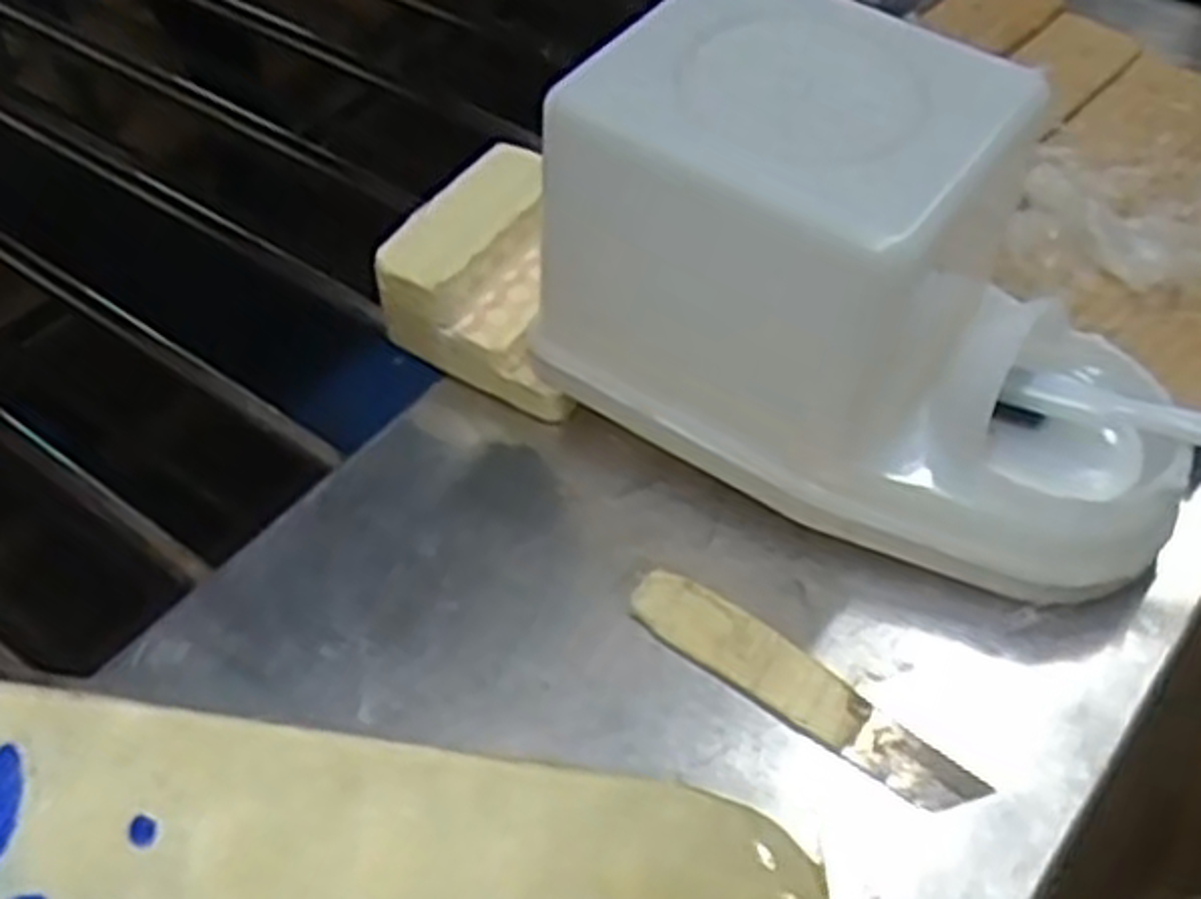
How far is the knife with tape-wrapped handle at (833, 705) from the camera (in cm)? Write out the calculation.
Endpoints: (637, 583), (972, 800)
Physical span ≈ 10.8 cm
Span in the image = √((972 - 637)² + (800 - 583)²) = 399 px
Focal length ≈ 1250 px
Distance from the camera = focal length × physical span / span in the image = 1250 × 10.8 / 399 = 33.8 cm
